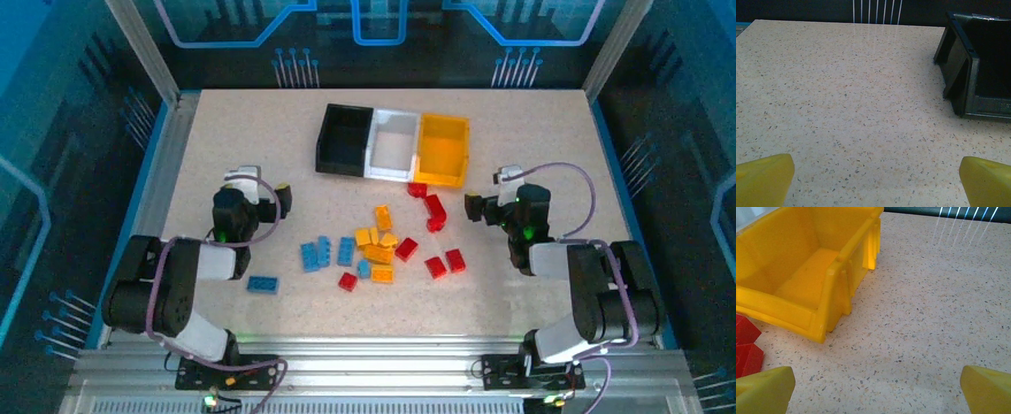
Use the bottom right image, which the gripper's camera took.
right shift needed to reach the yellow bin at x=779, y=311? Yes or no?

no

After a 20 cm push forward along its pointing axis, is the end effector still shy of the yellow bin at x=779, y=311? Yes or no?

no

